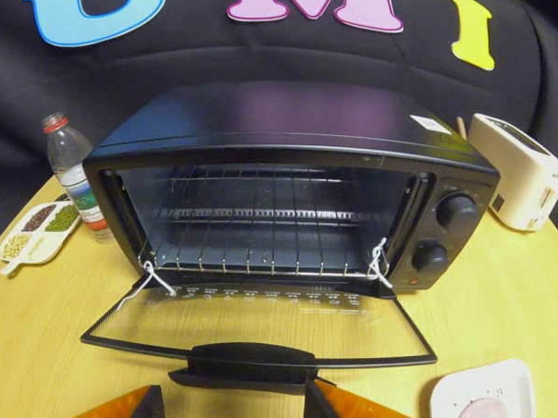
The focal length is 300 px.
Compare the spot at (6, 308) with the white divided dish at (40, 235): which one is closer to the camera? Tell me briefly.
Pretty sure it's the spot at (6, 308).
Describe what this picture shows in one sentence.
A black toaster oven with its door open sits on a light wooden table, with a plastic bottle, a divided dish, a white toaster and a pale dish around it, in front of a black cloth with colourful letters.
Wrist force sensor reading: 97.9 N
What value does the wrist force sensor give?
The wrist force sensor reads 97.9 N.
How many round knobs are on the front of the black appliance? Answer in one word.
Two
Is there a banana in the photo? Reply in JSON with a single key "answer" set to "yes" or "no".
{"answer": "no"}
